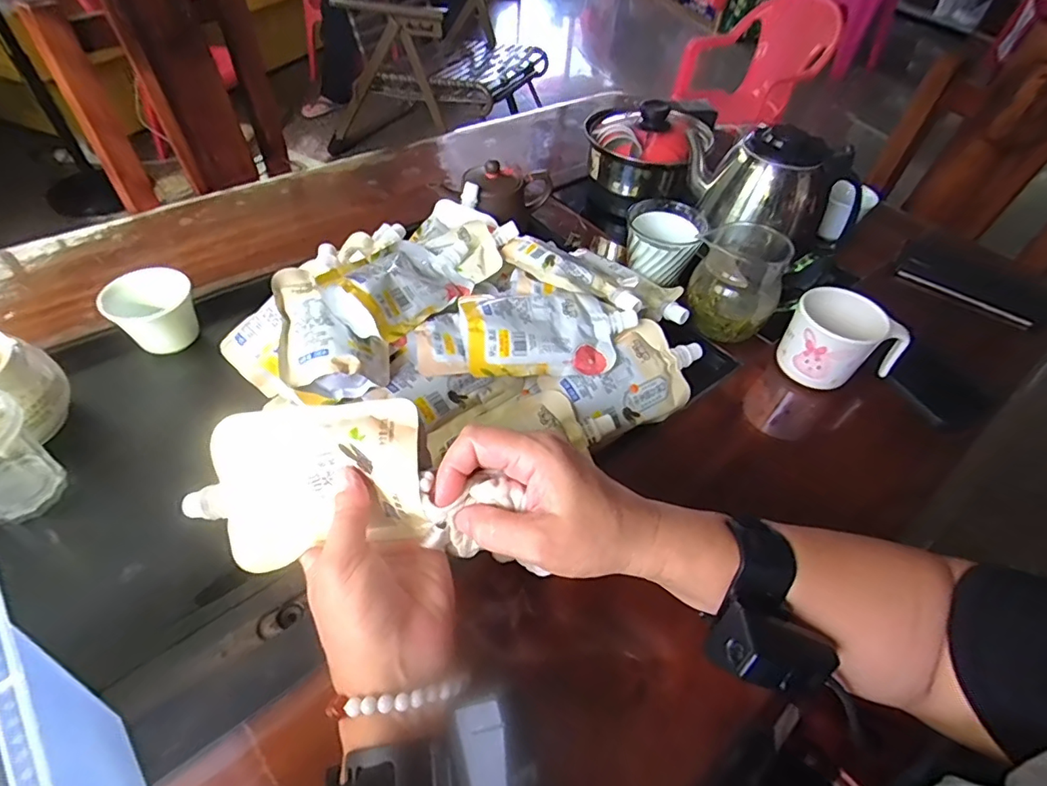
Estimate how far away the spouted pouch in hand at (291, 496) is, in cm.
31.0
